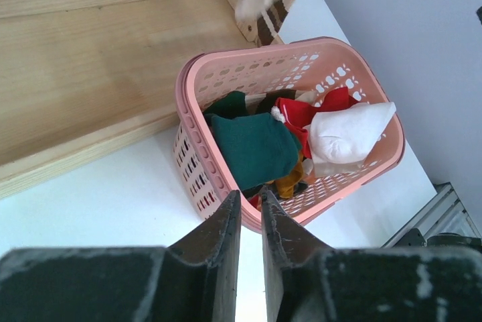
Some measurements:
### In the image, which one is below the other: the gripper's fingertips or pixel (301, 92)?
the gripper's fingertips

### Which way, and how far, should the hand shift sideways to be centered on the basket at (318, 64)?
10.0 centimetres right

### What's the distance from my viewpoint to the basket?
~43.3 centimetres

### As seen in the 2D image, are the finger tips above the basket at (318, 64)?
no

